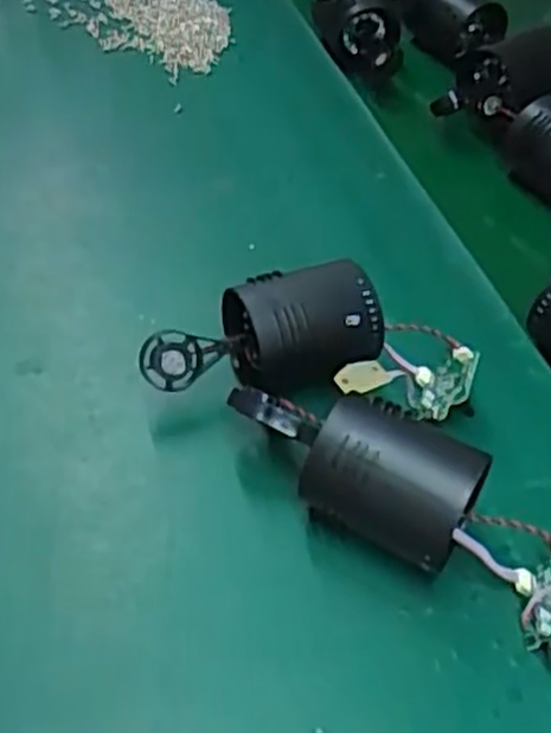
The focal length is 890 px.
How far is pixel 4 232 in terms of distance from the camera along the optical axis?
52.4cm

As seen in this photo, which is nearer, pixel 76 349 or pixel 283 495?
pixel 283 495

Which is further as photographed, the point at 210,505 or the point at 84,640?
the point at 210,505

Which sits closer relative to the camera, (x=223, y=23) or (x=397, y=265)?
(x=397, y=265)

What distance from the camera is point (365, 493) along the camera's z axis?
369 mm

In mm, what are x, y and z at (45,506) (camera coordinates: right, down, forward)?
(-103, 62, 401)

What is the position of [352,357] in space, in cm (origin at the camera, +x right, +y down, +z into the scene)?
(3.7, -0.5, 43.0)

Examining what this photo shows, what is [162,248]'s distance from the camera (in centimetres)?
52.3

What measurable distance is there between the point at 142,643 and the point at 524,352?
0.26 m

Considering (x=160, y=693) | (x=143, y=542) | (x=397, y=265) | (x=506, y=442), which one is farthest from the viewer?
(x=397, y=265)

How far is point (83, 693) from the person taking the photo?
34.4 cm

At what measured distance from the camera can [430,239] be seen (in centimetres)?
55.8

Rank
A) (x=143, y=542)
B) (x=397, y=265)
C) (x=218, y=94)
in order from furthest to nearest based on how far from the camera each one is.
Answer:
(x=218, y=94)
(x=397, y=265)
(x=143, y=542)

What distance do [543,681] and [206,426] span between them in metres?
0.18

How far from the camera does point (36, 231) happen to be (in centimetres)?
52.1

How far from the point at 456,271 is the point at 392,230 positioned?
4.9 centimetres

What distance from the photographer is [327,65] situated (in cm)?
69.0

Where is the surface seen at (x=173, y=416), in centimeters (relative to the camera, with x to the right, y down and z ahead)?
(-5.0, 2.4, 44.0)

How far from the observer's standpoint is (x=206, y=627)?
37.1 cm

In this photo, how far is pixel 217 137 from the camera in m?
0.61

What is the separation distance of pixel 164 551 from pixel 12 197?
0.28 meters

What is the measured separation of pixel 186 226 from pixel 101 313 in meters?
0.09

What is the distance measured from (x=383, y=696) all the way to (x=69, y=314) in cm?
25.0
